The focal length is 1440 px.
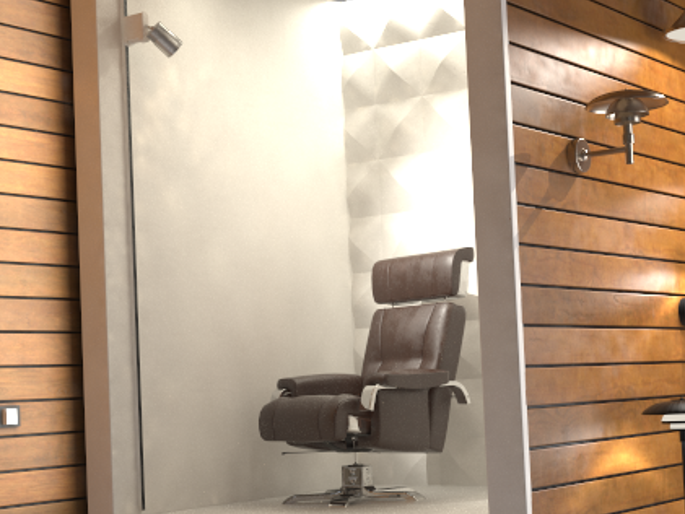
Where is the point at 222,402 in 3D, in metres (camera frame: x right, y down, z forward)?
(-0.52, 0.63, 6.27)

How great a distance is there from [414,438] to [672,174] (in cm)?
150

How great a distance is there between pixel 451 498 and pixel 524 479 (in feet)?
4.52

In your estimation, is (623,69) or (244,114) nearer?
(623,69)

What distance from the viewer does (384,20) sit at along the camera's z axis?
707 centimetres

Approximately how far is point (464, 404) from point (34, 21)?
2364 millimetres

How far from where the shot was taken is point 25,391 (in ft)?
18.5

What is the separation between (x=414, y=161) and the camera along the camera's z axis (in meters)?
6.95

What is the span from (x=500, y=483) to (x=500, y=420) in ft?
0.68

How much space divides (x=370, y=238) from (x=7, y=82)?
2074 millimetres

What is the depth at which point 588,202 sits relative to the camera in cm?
514

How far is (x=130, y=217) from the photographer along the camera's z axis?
5.91 meters

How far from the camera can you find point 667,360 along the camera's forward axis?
5.59 metres

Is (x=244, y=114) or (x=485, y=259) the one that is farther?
(x=244, y=114)

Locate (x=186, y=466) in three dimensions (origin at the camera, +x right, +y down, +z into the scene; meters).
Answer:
(-0.66, 0.88, 6.06)

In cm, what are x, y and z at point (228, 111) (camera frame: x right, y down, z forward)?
(-51, -65, 649)

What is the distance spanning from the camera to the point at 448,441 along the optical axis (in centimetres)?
677

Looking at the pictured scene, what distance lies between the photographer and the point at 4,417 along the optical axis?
5.50m

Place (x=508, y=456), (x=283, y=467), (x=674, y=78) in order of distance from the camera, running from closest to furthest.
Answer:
1. (x=508, y=456)
2. (x=674, y=78)
3. (x=283, y=467)

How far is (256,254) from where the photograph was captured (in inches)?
258

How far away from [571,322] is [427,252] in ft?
5.10

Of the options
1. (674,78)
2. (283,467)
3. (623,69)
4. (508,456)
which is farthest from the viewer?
(283,467)

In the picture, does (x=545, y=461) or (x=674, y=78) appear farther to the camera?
(x=674, y=78)
